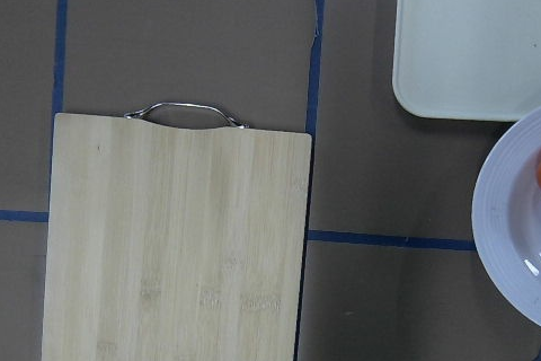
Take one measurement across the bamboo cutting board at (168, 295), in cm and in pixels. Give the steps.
Real size ~ 24.4 cm
Edges: (45, 285), (298, 306)
Apparent size = sqrt((298 - 45)**2 + (306 - 285)**2) = 254 px
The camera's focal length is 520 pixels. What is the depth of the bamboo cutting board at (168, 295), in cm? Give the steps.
Depth = focal length * real size / apparent size = 520 * 24.4 / 254 = 50.0 cm
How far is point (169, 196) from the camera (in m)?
0.497
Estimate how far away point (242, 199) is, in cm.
49.7
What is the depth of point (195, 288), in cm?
50.2
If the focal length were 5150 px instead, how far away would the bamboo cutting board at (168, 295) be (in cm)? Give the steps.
Depth = focal length * real size / apparent size = 5150 * 24.4 / 254 = 494.7 cm
